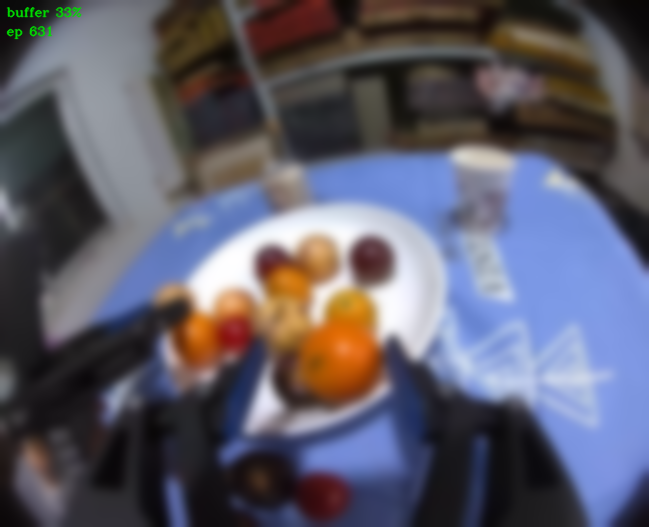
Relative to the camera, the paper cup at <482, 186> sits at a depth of 0.19 meters.
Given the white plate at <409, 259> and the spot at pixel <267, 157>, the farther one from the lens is the spot at pixel <267, 157>.
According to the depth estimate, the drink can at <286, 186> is 0.30 meters from the camera.
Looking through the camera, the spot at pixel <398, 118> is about 1.07 meters away.
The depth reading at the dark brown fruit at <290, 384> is 0.14 meters.
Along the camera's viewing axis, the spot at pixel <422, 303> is 0.17 meters out.
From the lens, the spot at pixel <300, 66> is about 0.86 meters away.
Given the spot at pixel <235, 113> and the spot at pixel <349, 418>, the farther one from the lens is the spot at pixel <235, 113>.
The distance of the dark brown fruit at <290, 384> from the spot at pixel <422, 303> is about 0.11 meters.
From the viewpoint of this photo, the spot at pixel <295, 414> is 0.14 meters away.
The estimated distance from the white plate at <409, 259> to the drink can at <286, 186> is 0.18 meters.
